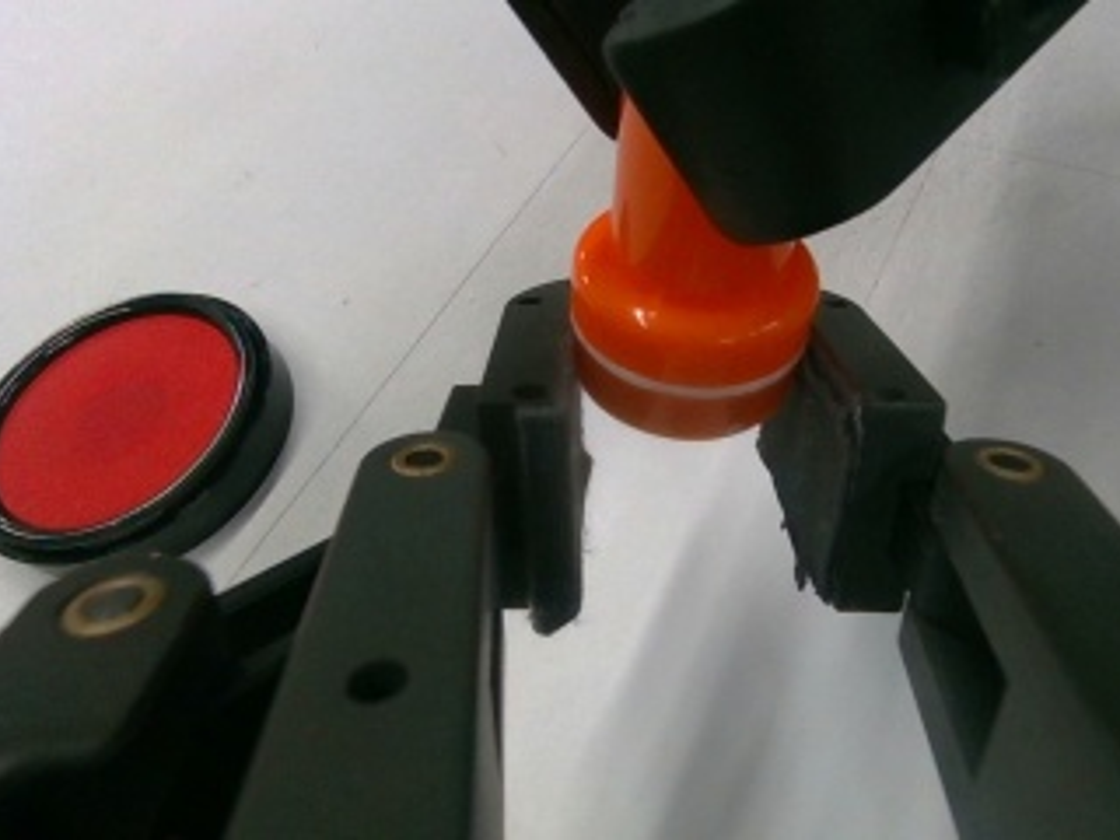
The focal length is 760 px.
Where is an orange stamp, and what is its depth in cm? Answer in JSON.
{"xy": [687, 330], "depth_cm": 7.8}
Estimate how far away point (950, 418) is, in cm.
15.5
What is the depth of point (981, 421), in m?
0.15
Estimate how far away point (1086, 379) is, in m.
0.16
